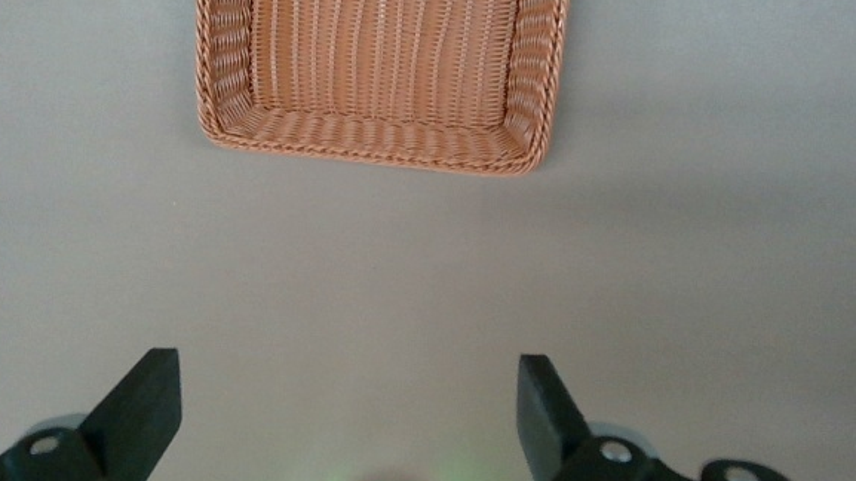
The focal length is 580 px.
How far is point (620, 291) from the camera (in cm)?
64.3
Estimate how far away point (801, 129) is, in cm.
59.4
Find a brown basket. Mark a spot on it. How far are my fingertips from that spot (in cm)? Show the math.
Where the fingertips would meet: pixel (349, 385), depth ≈ 16.4 cm
Brown basket: pixel (383, 28), depth ≈ 59.3 cm
Ahead = object depth − fingertip depth = 59.3 − 16.4 = 42.9 cm
Right of the fingertips ≈ 0.8 cm
Down from the fingertips ≈ -20.6 cm
Total distance = √(ahead² + right² + down²) = √(42.9² + 0.8² + (-20.6)²) = 47.6 cm
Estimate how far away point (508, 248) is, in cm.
64.1
